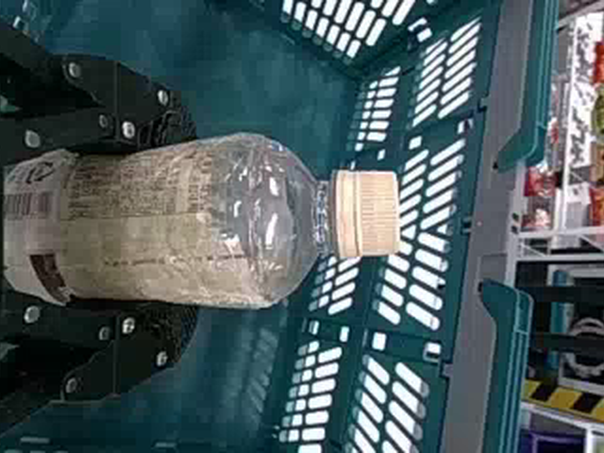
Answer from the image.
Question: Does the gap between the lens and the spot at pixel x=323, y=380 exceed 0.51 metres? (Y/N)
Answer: N

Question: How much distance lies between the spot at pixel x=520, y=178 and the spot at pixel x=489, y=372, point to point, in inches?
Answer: 4.8 inches

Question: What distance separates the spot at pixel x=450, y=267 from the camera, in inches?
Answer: 10.6 inches

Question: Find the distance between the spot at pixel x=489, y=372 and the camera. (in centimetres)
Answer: 22.0 centimetres

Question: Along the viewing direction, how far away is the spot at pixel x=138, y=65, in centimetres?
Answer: 37.8 centimetres

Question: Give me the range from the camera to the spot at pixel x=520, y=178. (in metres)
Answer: 0.248 metres

